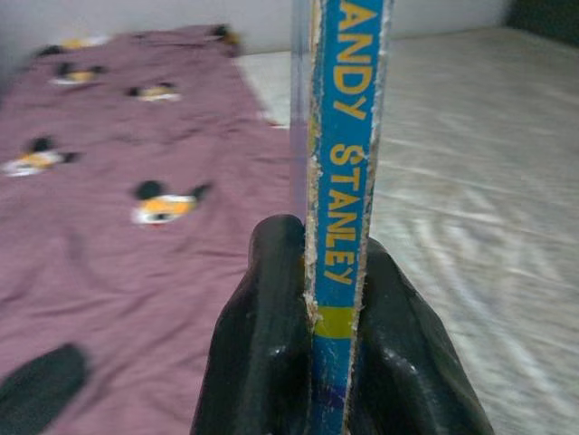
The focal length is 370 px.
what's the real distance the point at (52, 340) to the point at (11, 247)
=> Looks like 0.21 meters.
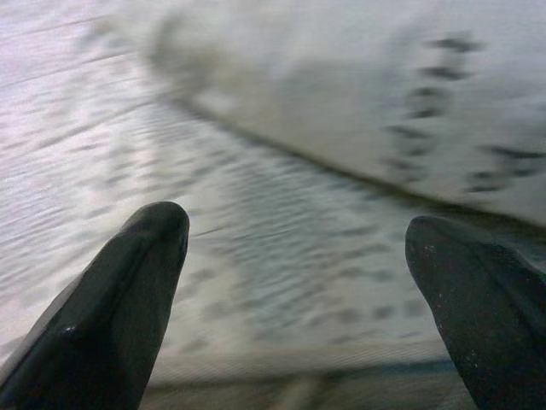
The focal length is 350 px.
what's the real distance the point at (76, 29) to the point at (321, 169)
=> Looks like 0.34 meters.
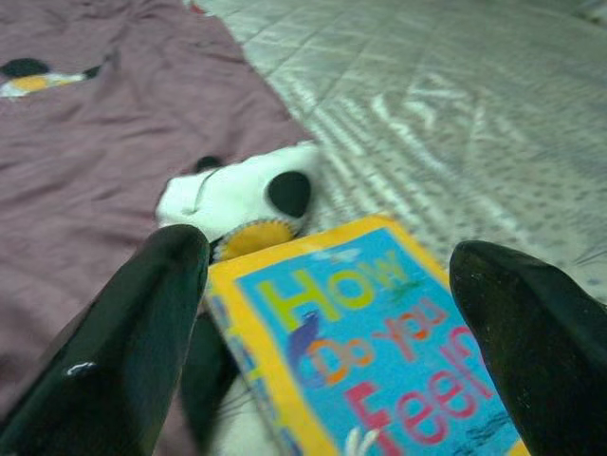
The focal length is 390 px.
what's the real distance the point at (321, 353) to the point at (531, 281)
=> Looks like 0.17 meters.
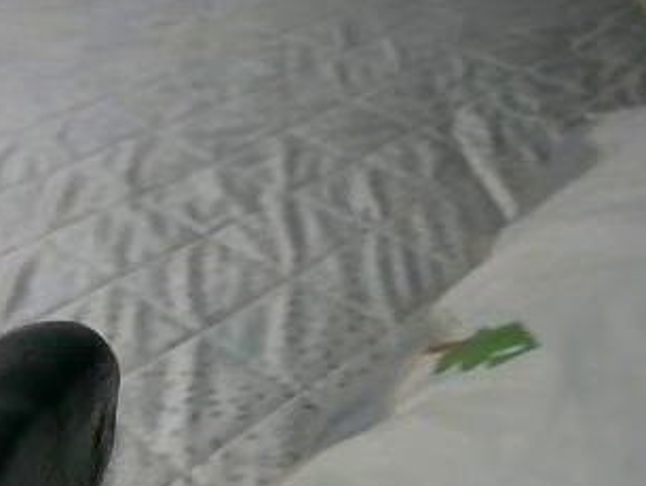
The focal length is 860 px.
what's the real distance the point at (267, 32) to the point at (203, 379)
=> Looks like 0.64 meters.
